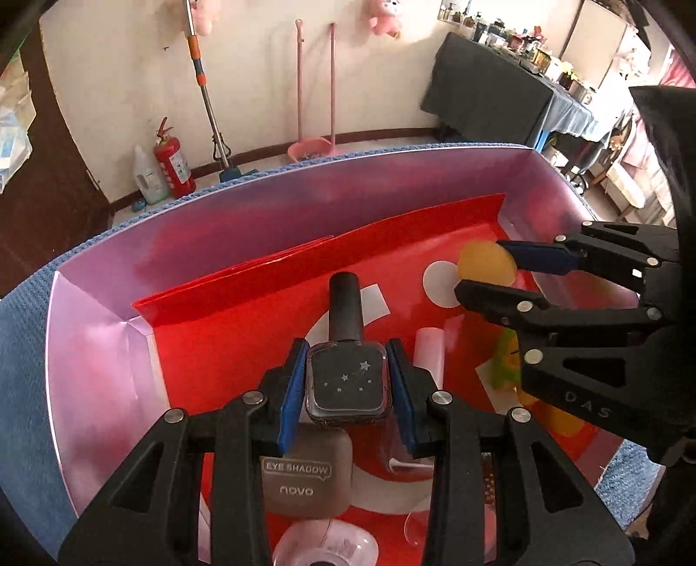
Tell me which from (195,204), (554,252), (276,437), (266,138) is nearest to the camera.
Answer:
(276,437)

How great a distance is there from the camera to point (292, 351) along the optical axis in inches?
4.13

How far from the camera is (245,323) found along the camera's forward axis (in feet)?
0.446

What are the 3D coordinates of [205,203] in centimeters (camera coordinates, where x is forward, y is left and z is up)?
(9.4, 5.6, 3.0)

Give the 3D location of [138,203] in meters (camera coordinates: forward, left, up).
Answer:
(0.999, 1.019, 0.368)

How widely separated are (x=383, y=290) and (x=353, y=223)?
4.3 centimetres

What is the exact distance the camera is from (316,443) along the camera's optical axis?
99mm

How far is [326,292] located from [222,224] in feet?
0.223

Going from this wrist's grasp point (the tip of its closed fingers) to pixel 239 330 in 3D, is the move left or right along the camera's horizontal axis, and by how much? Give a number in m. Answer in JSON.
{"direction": "left", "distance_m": 0.056}

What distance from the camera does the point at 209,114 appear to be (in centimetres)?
76.8

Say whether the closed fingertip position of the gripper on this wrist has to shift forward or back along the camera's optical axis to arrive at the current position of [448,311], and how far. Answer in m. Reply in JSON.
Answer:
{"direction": "forward", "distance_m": 0.023}

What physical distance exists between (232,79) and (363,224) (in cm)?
111.5

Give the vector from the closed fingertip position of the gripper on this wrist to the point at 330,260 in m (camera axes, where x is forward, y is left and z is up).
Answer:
(0.015, 0.008, 0.044)

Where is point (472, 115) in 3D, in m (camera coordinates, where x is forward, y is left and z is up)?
(1.014, -0.612, 0.784)

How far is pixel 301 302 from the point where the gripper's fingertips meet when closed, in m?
0.035

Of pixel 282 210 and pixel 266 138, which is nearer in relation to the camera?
pixel 282 210

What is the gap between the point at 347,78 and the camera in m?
0.990

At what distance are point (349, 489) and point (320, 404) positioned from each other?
0.047 metres

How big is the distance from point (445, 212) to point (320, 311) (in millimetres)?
98

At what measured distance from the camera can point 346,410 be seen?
0.094 meters

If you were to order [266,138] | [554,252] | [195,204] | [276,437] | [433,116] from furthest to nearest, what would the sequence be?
[433,116]
[266,138]
[554,252]
[195,204]
[276,437]

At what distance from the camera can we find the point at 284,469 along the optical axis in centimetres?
9.1

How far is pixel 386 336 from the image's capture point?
0.472 feet

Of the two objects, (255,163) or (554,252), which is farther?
(255,163)

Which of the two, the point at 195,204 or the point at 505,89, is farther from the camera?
the point at 505,89

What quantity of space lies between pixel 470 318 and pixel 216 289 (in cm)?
14.6

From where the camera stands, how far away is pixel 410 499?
0.101 meters
